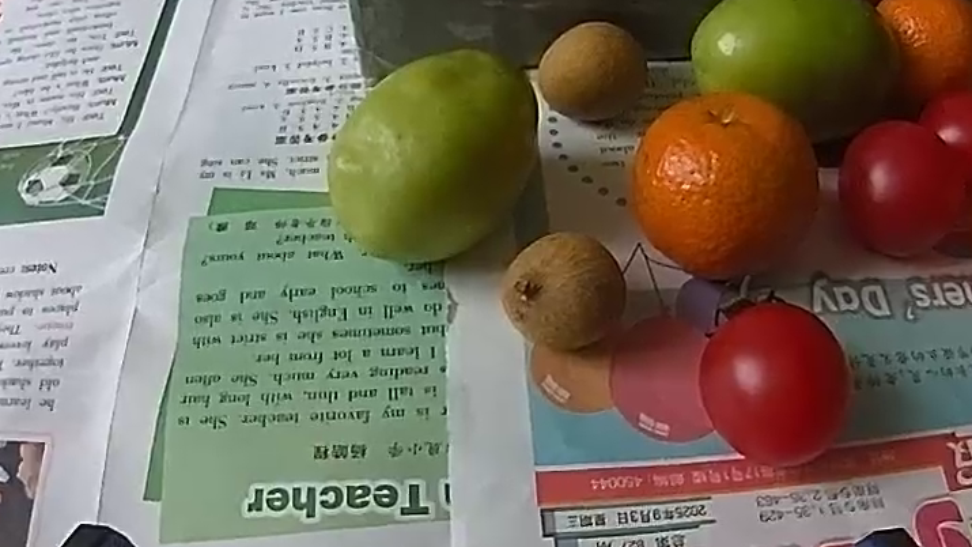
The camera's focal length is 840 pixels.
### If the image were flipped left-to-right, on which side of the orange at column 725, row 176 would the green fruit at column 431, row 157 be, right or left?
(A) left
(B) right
(B) right

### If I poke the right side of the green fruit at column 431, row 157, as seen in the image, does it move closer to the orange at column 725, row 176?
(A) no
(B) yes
(A) no

